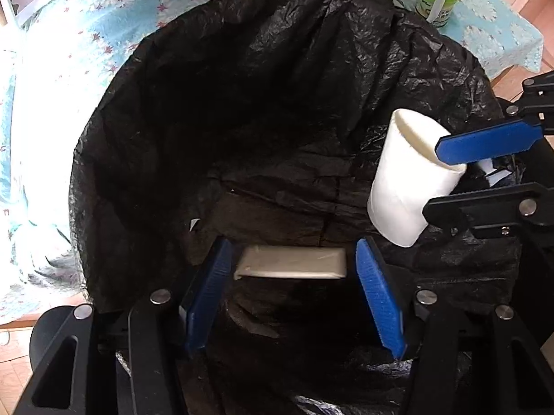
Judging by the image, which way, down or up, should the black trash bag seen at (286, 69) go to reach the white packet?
down
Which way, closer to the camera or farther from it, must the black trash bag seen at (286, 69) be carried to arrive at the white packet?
closer
